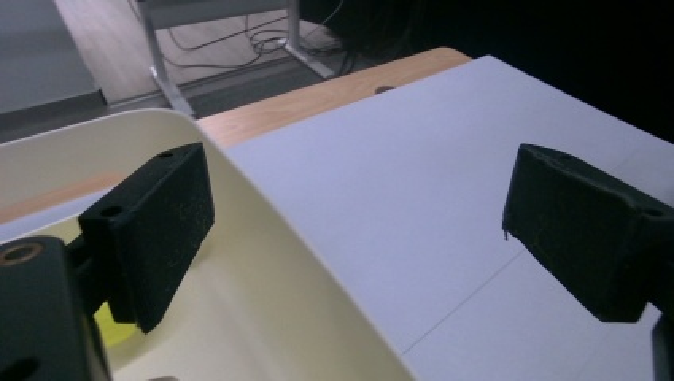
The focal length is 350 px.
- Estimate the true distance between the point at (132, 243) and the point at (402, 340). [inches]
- About 10 in
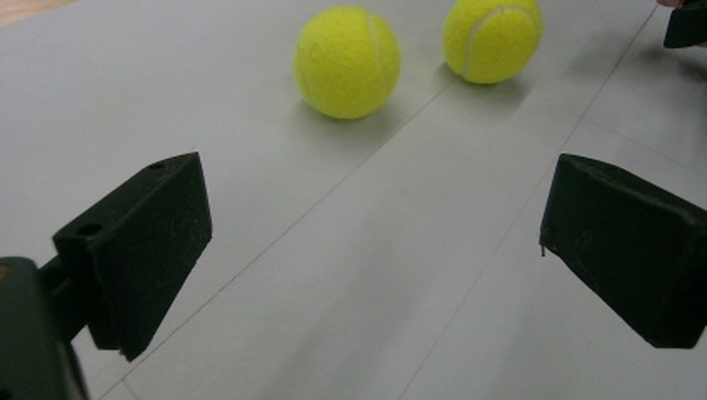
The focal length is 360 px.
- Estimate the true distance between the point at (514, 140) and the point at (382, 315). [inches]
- About 6 in
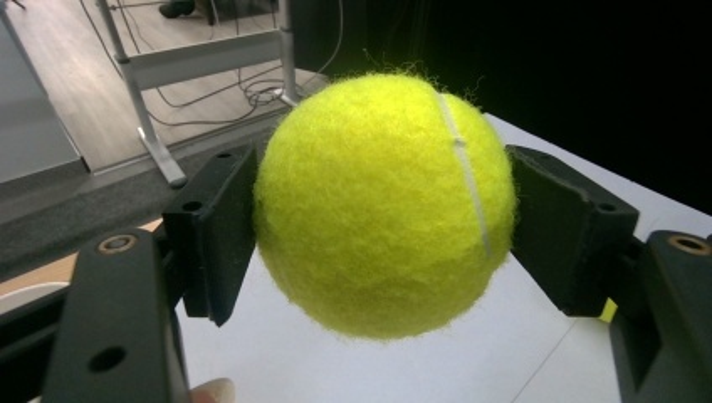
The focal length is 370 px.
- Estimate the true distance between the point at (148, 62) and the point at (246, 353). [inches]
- About 64 in
